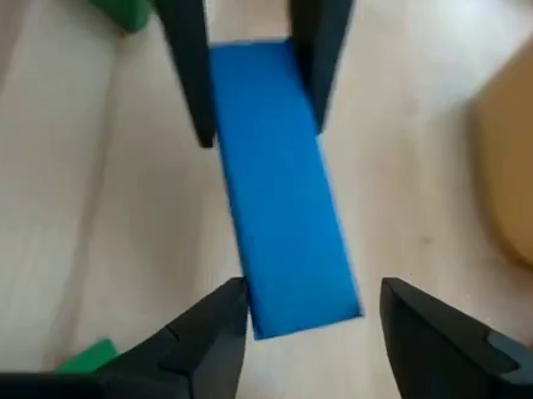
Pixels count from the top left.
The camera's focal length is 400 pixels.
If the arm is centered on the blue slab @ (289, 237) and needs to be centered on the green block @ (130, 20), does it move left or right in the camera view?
Left
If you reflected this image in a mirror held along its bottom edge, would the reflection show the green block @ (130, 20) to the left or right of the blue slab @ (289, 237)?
Left
